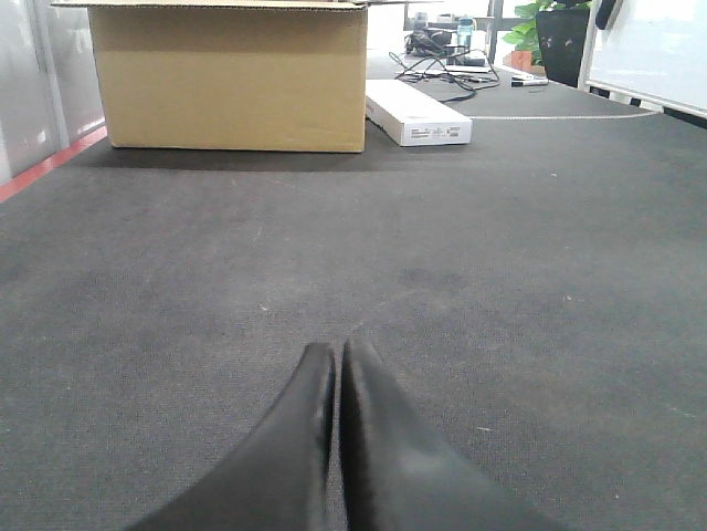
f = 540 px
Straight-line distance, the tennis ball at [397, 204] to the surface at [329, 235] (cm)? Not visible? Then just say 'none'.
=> none
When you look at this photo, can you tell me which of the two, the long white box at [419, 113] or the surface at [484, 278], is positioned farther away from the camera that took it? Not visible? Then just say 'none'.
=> long white box at [419, 113]
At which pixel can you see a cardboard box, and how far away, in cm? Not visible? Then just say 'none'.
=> [227, 75], 91.9 centimeters
